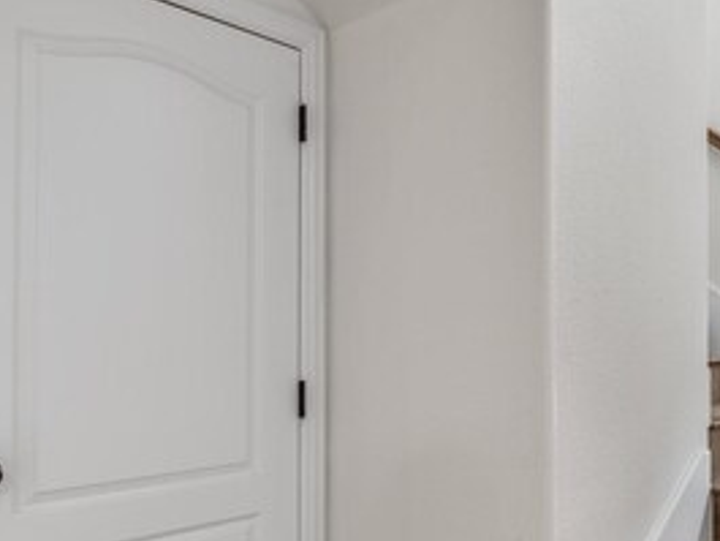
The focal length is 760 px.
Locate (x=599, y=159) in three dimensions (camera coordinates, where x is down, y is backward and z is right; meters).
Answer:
(-0.27, -1.80, 0.59)

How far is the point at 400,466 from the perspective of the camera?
202cm

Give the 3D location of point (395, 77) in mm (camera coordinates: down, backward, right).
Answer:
(-510, -2117, 116)

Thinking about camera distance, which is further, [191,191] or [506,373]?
[191,191]

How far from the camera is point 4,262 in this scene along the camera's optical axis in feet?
5.98

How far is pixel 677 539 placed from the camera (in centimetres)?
193

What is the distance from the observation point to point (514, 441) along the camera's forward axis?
5.58 feet

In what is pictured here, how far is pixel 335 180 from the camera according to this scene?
2303 mm

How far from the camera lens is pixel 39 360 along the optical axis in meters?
1.85

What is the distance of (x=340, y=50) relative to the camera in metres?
2.33

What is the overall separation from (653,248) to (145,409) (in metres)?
1.36

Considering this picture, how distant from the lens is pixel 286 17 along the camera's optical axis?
2.28m

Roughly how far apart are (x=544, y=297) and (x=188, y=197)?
95 cm

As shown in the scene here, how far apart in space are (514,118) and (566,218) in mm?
262

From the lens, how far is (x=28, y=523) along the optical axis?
1.81 m

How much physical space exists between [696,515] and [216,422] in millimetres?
1365

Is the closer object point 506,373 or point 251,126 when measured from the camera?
point 506,373

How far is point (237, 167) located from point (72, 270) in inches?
19.6

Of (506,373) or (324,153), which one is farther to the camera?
(324,153)

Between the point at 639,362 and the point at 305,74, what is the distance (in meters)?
1.25

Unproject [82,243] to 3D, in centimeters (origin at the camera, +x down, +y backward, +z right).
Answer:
(-5, -192, -59)
